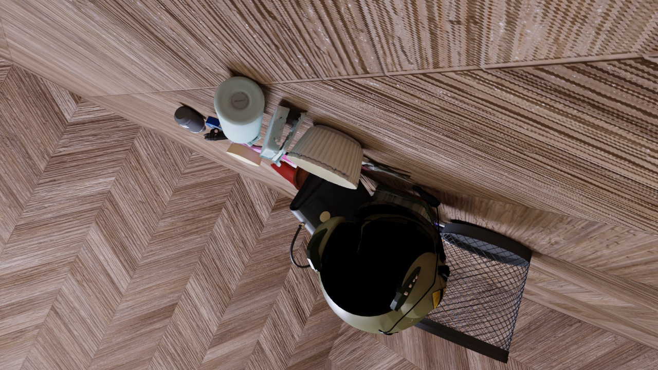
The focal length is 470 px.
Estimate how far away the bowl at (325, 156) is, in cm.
70.6
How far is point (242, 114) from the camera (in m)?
0.67
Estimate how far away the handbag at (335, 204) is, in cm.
91.5
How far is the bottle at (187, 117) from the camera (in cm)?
114.6
